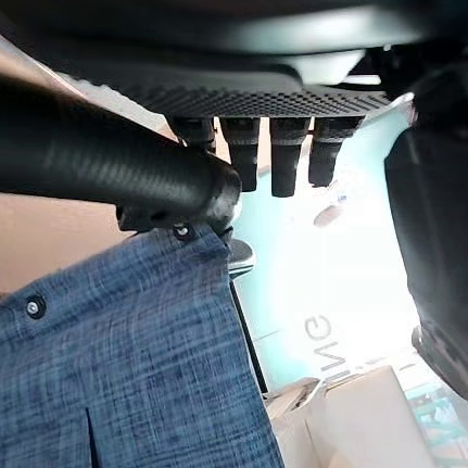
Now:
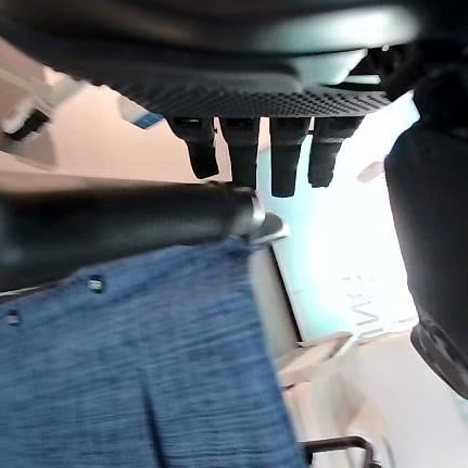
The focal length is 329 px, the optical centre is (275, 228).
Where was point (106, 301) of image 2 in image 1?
[46, 327]
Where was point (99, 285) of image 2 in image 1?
[36, 308]
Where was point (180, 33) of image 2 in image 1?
on the gripper
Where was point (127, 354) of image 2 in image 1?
[69, 390]
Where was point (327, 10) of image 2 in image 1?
on the gripper
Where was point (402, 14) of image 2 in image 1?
on the gripper
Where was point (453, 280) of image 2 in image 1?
on the gripper
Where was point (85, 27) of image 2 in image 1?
on the gripper
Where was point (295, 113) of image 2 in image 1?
on the gripper
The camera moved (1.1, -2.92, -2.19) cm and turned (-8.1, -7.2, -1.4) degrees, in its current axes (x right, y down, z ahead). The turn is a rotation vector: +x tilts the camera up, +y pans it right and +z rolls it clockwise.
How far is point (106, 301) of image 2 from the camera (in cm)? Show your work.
In image 1: (46, 327)
Lens distortion: small
Without the rotation = (46, 327) rotated by (8.1, 7.2, 1.4) degrees = (107, 268)
Shift in y = 268 - 301 = -33 px
Pixels from centre = 268 - 228 = 40 px
Depth = (focal length · move down - pixels from centre · move ahead) / shift = (329 · (-2.92) - 40 · (-2.19)) / (-33) = (-960.68 - (-87.6)) / (-33) = -873.08 / (-33) = 26.5 cm
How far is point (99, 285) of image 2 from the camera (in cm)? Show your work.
In image 1: (36, 308)
Lens distortion: small
Without the rotation = (36, 308) rotated by (8.1, 7.2, 1.4) degrees = (97, 251)
Shift in y = 251 - 285 = -34 px
Pixels from centre = 251 - 228 = 23 px
Depth = (focal length · move down - pixels from centre · move ahead) / shift = (329 · (-2.92) - 23 · (-2.19)) / (-34) = (-960.68 - (-50.37)) / (-34) = -910.31 / (-34) = 26.8 cm
